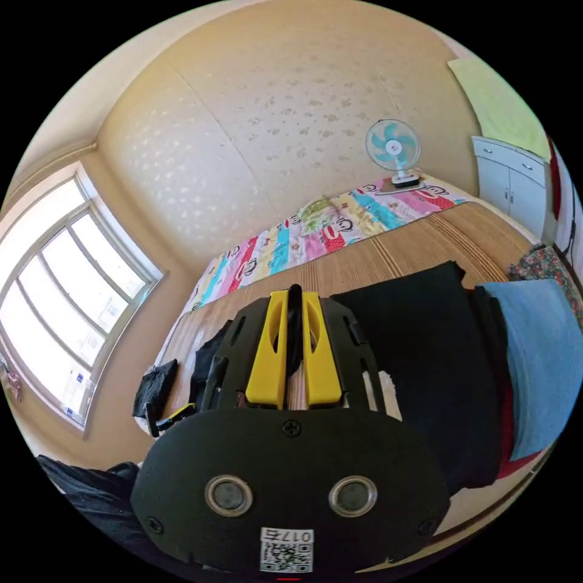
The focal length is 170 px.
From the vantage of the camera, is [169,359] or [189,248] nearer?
[169,359]

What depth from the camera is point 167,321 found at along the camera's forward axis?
1.565 meters

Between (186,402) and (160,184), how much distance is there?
6.607 feet

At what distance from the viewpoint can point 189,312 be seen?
1.257 meters

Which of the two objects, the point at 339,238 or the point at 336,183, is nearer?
the point at 339,238

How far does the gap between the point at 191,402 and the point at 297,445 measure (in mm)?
818

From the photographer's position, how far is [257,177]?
4.117ft

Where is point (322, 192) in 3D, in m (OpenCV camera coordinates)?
(0.283, -0.925, 1.312)

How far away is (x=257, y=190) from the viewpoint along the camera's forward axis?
1.347m

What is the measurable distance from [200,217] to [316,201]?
1.206 meters

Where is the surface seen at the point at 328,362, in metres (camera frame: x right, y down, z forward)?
(0.017, 0.029, 0.071)

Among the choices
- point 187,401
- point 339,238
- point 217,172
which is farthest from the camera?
point 217,172

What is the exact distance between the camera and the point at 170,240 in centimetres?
173.8

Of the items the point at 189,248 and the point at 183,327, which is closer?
the point at 183,327

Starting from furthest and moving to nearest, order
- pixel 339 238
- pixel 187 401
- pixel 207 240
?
pixel 207 240 → pixel 339 238 → pixel 187 401

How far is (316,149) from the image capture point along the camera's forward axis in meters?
1.048

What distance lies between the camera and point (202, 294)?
1.353 metres

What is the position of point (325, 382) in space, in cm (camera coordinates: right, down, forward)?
(1.4, 3.5, 6.4)

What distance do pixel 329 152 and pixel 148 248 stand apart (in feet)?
7.054

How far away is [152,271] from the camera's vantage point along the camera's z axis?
165.3cm

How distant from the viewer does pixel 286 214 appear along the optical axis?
1.489 metres

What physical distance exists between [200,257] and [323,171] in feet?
5.427

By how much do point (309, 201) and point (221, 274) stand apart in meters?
1.025
